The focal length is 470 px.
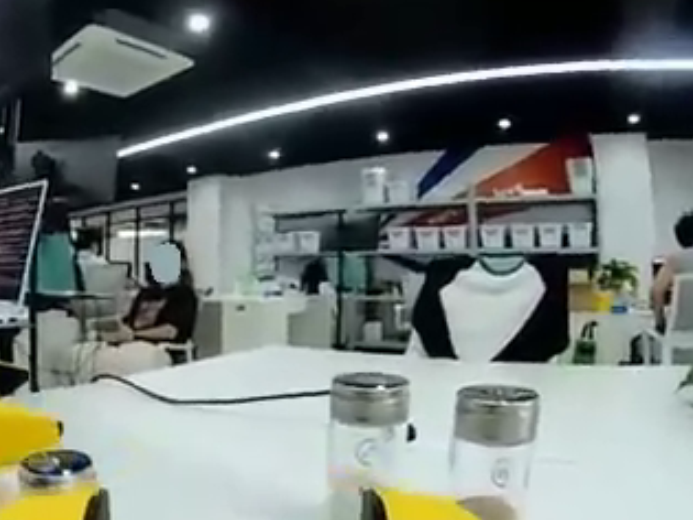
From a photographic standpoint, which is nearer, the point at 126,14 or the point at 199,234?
the point at 126,14

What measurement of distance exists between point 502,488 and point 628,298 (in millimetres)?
2887

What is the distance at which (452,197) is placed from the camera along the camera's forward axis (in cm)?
521.3

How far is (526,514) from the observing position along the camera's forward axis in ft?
1.079

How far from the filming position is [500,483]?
24.3cm

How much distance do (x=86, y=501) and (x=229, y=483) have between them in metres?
0.335

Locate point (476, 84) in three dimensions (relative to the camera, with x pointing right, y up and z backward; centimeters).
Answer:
(140.8, 177.5, -444.4)

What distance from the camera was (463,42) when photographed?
361.1 cm

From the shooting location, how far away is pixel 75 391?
0.641 m

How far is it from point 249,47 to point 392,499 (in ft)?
12.988

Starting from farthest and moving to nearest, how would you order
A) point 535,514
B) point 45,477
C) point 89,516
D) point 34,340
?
point 34,340, point 535,514, point 45,477, point 89,516

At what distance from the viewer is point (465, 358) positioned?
1167mm

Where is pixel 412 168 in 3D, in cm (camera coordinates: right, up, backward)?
(84.2, 111.8, -565.7)

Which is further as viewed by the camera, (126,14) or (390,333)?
(390,333)

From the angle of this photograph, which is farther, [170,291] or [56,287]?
[170,291]

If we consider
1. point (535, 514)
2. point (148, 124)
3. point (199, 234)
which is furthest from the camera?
point (199, 234)

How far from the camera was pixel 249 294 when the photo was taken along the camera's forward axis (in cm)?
422.8

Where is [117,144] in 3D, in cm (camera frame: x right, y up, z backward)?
(-104.5, 56.1, -193.7)

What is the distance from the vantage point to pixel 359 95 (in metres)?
3.930

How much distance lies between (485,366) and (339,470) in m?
0.780

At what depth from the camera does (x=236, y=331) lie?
3.526m

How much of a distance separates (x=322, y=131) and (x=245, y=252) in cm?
176.4

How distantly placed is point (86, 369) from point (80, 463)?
2.052 meters
